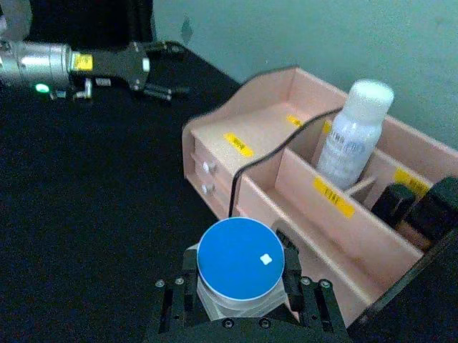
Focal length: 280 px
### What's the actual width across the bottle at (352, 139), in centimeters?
around 4.2 centimeters

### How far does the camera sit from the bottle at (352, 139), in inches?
around 10.0 inches

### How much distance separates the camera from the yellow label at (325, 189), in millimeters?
around 277 millimeters

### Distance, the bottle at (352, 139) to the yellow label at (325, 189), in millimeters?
around 55 millimeters

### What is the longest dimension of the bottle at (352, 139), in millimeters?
around 101 millimeters

